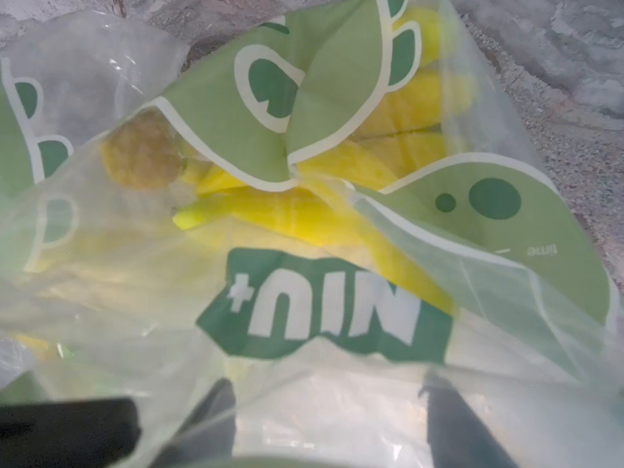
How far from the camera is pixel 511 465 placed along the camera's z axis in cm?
6.7

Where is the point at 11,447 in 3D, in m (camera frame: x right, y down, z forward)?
(-0.051, 0.034, 0.068)

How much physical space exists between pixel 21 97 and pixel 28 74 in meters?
0.014

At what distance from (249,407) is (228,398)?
135mm

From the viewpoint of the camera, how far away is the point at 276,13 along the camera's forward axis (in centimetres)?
26.2

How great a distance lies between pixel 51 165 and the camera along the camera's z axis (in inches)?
8.87

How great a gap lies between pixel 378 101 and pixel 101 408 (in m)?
0.164

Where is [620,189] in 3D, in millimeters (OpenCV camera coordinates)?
(171, -23, 184)

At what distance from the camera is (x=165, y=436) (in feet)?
0.478

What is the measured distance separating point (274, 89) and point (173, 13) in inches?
6.53

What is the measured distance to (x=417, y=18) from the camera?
0.610 feet

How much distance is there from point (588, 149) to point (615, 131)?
0.016 m

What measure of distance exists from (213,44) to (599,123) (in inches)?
10.79

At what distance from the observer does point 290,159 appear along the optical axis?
0.189 meters

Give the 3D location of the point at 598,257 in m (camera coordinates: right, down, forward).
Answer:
(0.149, 0.011, 0.175)

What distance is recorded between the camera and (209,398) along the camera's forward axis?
0.300ft

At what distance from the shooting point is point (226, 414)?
0.093 m

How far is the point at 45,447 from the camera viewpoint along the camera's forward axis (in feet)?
0.239
